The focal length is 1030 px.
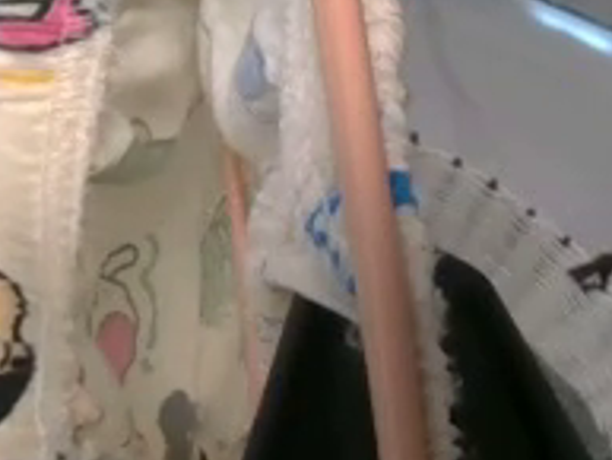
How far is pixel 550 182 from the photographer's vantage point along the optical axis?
4.651ft

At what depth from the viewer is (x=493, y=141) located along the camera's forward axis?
1.424 metres

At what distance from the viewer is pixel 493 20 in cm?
151.2

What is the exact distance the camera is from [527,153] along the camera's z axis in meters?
1.427
